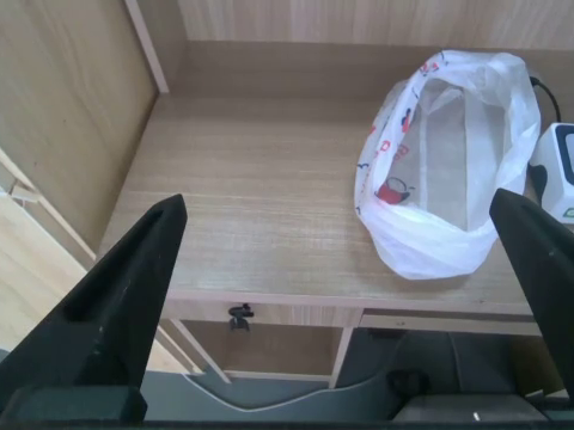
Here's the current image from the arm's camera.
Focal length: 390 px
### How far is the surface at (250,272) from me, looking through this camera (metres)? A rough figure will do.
0.44 metres

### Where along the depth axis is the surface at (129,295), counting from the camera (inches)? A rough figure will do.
4 inches

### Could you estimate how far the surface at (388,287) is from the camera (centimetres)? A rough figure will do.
42 centimetres

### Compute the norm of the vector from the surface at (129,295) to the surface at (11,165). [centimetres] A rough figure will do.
36 centimetres

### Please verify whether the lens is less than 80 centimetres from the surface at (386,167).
yes

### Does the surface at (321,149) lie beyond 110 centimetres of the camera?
no

